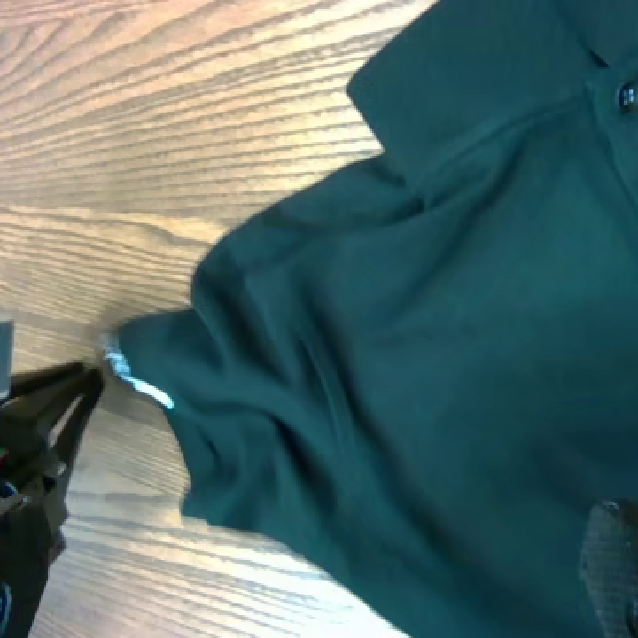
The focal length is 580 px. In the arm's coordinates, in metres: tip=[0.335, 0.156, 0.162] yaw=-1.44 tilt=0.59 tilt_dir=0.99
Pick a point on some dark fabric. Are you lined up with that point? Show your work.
Dark fabric: at (459, 360)
Spot straight below the gripper: (499, 377)
Error right in the image ≈ -0.017 m
Error up in the image ≈ 0.006 m
Image right, in the arm's axes = (cos(yaw), sin(yaw)) = (cos(-1.44), sin(-1.44)) = (0.130, -0.991)
Image up, in the arm's axes = (-sin(yaw), cos(yaw)) = (0.991, 0.130)
Move = error right × image right + error up × image up = -0.017 × (0.130, -0.991) + 0.006 × (0.991, 0.130) = (0.004, 0.018) m
Goal = tip + move = (0.335, 0.156) + (0.004, 0.018) = (0.339, 0.174) m
Distance to move = √(0.004² + 0.018²) = 0.018 m
Lined up (within 0.02 m)? 0.018 < 0.02, so yes
